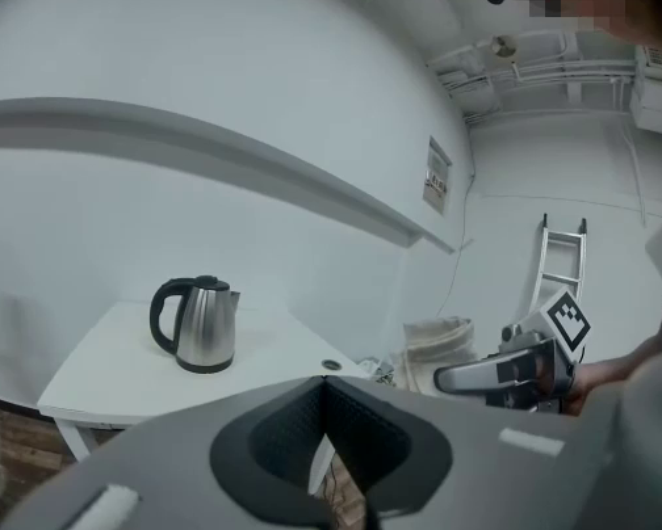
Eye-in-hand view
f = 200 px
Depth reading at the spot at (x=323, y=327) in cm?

118

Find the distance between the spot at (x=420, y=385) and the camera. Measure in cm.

16

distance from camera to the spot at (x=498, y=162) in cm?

160

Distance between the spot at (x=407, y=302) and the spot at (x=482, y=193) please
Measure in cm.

139

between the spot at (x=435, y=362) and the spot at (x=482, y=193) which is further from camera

spot at (x=482, y=193)

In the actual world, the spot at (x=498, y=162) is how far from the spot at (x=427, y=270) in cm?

145

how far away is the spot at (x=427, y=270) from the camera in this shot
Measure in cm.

166

